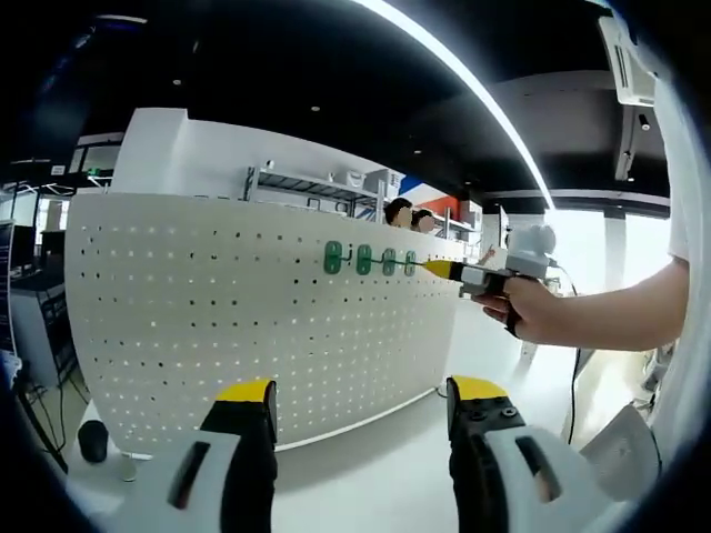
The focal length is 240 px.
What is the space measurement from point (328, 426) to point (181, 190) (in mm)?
2748

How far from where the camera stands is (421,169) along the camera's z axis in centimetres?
364.8

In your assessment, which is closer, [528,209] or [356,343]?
[356,343]

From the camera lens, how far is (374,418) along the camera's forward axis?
403mm

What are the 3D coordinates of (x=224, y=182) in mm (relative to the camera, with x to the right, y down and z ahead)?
(-1532, -1014, 2229)

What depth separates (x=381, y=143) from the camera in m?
2.97

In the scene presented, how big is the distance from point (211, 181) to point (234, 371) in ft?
8.78

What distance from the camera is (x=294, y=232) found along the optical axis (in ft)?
0.91

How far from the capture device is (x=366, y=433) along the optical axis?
360 millimetres

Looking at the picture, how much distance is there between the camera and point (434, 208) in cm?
441.6

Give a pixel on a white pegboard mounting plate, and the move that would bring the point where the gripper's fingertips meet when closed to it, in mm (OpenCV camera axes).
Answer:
(222, 311), offset (-153, -5, 109)

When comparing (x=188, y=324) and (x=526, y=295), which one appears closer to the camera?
(x=188, y=324)

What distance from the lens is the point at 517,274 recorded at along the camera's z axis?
26.3 centimetres

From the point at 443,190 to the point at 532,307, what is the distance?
4.81m

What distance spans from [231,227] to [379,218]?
8.795 feet

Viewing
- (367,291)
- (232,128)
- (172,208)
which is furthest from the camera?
(232,128)

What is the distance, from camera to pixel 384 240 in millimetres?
362

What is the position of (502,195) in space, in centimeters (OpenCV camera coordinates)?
(314.0, -165.6, 426.9)

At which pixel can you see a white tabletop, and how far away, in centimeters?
(367, 466), 27.4 centimeters
